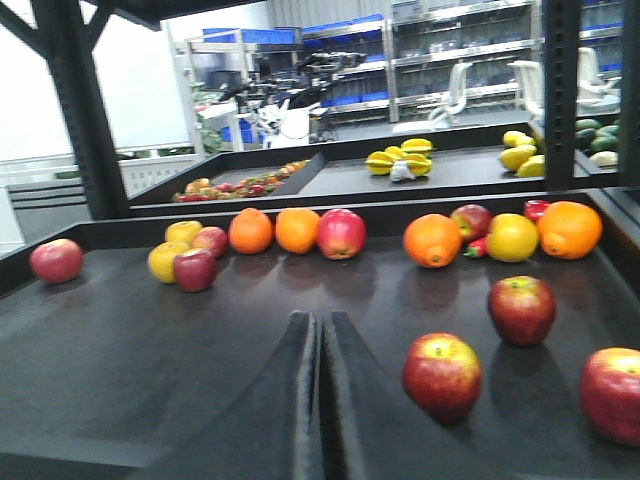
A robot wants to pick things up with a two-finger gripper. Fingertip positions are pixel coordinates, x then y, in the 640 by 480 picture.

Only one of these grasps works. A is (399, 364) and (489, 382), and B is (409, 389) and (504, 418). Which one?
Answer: A

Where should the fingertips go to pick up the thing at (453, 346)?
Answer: [[395, 375], [489, 375]]

